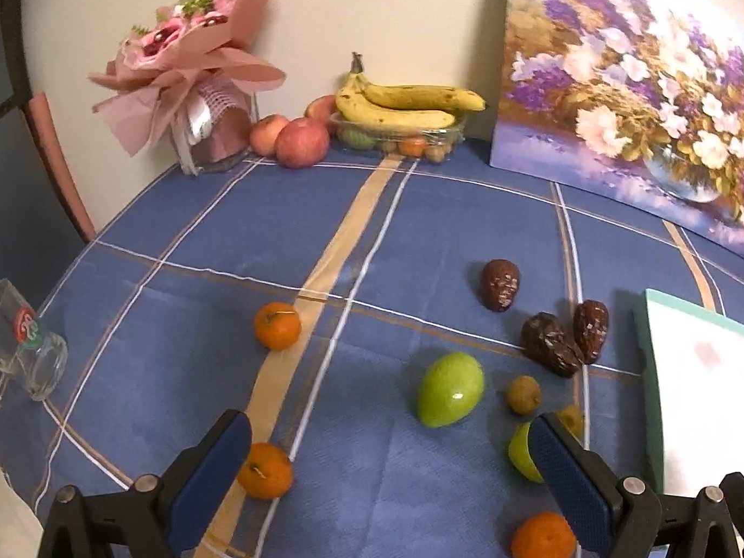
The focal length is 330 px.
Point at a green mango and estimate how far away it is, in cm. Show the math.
Position in the image: (451, 390)
Endpoints: (419, 420), (478, 361)
Span in pixels = sqrt((478 - 419)^2 + (420 - 361)^2) = 83 px
True span: about 5.3 cm
Depth = focal length * true span / span in pixels = 330 * 5.3 / 83 = 21.1 cm
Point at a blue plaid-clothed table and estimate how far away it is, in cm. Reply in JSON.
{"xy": [382, 237], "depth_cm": 33.4}
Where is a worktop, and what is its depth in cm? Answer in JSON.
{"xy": [436, 237], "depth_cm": 32.7}
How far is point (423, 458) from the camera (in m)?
0.197
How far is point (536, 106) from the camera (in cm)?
34.4
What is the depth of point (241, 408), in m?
0.226
